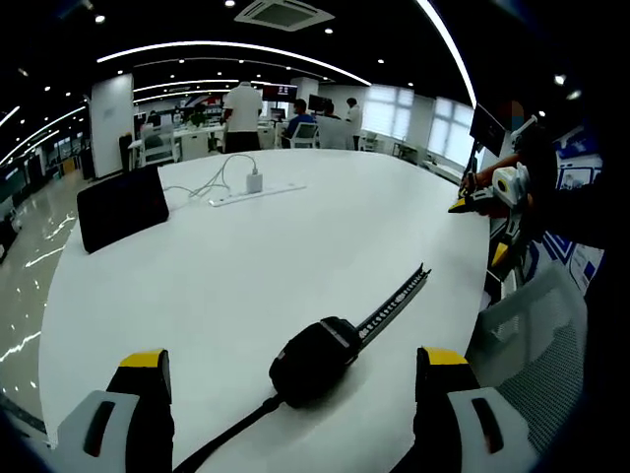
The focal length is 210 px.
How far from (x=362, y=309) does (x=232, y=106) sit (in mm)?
2894

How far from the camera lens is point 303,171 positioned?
760mm

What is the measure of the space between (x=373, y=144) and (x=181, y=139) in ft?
14.878

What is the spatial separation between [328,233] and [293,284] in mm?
161

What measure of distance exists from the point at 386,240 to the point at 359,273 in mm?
140

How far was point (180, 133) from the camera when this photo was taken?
254.3cm

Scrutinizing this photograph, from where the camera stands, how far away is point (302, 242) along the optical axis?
386 mm

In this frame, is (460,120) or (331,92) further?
(331,92)

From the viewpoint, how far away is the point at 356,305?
0.920ft

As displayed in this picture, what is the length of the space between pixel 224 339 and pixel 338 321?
138 millimetres

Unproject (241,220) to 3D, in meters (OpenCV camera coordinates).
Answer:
(-0.133, -0.058, 0.424)

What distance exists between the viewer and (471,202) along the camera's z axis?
33.4 centimetres

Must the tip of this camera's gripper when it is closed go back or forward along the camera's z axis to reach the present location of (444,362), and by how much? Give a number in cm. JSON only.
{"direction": "back", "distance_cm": 4.6}

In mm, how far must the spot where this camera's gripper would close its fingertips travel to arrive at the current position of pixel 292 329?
132

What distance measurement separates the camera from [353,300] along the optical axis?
0.288 meters

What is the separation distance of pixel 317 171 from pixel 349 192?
0.213 meters

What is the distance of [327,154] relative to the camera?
1.124m

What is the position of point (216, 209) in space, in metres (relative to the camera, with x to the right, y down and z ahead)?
(-0.207, -0.090, 0.454)

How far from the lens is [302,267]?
33.2 cm

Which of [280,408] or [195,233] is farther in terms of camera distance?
[195,233]

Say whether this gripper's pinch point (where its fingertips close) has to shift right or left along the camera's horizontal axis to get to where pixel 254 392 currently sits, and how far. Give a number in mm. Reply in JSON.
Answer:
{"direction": "left", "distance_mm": 54}

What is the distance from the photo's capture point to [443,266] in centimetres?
37.9

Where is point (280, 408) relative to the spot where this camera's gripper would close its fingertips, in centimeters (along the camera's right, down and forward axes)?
(-2.8, 10.0, 4.5)

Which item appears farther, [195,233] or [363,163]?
[363,163]

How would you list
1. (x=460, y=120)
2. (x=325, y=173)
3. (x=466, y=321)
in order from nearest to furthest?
(x=466, y=321) < (x=325, y=173) < (x=460, y=120)

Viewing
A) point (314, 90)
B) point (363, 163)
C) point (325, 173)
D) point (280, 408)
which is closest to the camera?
point (280, 408)

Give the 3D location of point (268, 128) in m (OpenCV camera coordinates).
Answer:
(-0.648, -2.125, 3.262)
